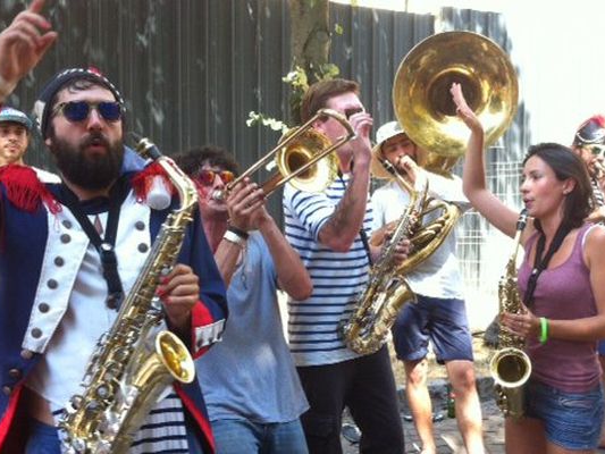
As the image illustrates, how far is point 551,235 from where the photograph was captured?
4.10 meters

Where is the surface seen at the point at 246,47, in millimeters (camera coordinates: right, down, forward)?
(-506, -1637, 8967)

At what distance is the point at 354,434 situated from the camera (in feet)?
20.2

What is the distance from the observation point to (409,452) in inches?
234

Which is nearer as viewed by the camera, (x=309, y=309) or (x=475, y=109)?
(x=309, y=309)

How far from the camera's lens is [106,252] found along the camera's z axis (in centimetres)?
277

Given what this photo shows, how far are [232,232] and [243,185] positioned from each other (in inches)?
6.8

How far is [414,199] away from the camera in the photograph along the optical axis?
4967 mm

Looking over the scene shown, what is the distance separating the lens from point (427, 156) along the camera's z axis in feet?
18.9

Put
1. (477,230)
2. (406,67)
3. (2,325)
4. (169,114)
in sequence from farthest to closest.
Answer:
(477,230)
(169,114)
(406,67)
(2,325)

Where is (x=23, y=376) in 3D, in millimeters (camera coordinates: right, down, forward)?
(-751, 402, 2659)

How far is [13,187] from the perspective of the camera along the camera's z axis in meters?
2.77

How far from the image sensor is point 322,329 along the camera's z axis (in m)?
4.08

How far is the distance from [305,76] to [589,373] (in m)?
3.56

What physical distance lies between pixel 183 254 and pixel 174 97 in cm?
576

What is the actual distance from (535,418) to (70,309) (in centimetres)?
206

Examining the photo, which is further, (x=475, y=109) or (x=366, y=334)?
(x=475, y=109)

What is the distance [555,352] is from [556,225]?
0.54m

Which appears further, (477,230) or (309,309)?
(477,230)

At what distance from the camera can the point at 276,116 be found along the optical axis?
9.18 m

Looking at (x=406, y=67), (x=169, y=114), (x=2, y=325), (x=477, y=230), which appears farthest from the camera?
(x=477, y=230)

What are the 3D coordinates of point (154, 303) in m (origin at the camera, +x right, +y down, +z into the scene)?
(-0.42, 0.22, 2.78)

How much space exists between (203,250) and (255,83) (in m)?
6.18
